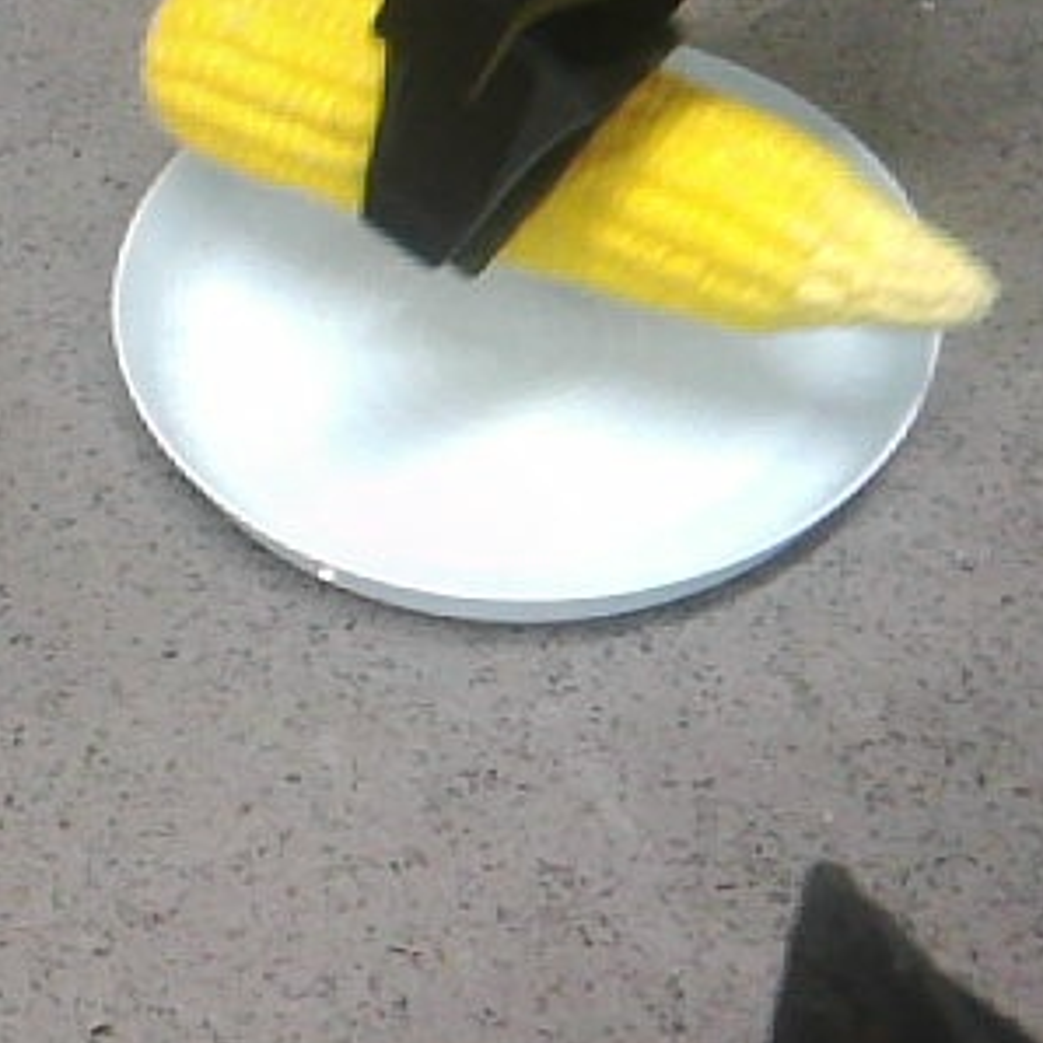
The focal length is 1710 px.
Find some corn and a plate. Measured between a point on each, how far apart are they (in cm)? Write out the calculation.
Corn: at (698, 208), depth ≈ 33.6 cm
Plate: at (505, 446), depth ≈ 37.5 cm
Difference in the image plane ≈ 5.4 cm
Depth difference = 37.5 - 33.6 = 3.9 cm
Distance = √(difference in the image plane² + depth difference²) = √(5.4² + 3.9²) = 6.7 cm
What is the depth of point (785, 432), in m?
0.372
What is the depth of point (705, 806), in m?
0.326
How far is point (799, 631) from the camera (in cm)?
34.9
